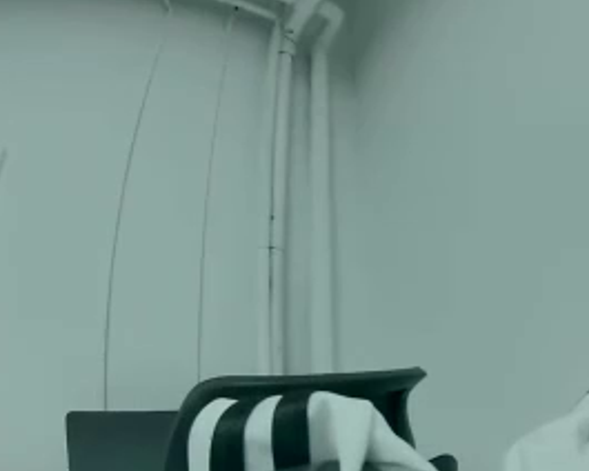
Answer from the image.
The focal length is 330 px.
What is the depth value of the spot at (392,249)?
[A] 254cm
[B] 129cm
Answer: [B]
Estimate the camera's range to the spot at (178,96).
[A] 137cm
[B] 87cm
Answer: [A]
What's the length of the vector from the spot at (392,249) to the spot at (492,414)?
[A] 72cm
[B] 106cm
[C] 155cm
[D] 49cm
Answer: [A]
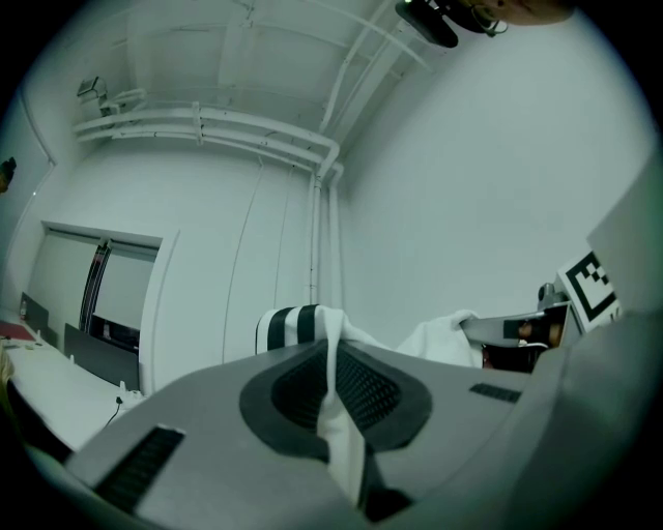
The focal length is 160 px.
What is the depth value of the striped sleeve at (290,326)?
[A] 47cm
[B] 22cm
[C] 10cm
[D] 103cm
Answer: [C]
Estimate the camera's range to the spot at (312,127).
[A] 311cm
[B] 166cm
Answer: [B]
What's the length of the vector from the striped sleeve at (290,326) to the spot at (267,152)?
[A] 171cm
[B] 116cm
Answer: [A]
